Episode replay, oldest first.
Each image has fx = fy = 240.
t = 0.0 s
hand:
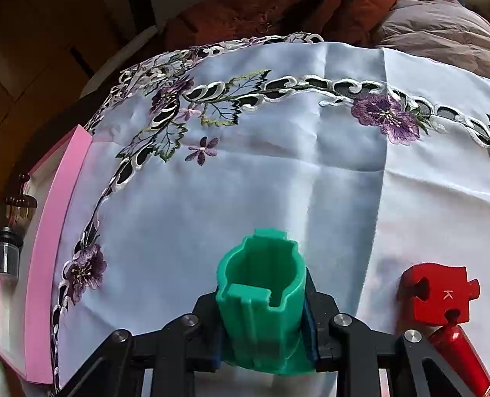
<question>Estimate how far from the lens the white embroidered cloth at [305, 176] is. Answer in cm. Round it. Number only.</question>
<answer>14</answer>
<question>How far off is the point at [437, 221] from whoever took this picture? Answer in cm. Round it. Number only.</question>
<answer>11</answer>
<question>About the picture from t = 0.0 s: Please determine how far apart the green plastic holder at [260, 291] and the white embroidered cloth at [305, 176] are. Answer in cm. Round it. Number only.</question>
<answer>10</answer>
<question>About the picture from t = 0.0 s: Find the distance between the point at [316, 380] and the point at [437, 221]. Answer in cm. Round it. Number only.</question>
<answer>11</answer>
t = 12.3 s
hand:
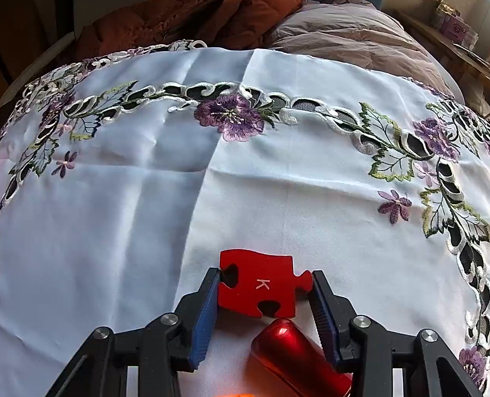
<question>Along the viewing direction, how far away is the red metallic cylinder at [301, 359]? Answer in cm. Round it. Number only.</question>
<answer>8</answer>
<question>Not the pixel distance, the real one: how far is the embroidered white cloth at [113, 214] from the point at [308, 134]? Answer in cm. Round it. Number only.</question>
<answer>15</answer>
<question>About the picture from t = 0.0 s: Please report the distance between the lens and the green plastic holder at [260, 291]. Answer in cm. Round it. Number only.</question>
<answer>6</answer>
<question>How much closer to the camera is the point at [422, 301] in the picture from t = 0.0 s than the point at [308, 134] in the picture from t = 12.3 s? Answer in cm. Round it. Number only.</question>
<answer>9</answer>
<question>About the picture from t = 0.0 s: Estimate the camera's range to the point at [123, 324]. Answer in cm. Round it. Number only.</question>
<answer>12</answer>
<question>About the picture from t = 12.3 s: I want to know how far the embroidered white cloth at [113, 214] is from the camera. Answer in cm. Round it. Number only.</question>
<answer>13</answer>
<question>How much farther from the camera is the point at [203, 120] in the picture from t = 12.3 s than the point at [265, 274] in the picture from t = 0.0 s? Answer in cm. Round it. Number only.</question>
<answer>9</answer>
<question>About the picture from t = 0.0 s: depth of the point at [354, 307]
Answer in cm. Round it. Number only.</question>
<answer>10</answer>
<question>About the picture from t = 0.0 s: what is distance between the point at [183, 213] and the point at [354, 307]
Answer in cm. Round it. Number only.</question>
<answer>12</answer>
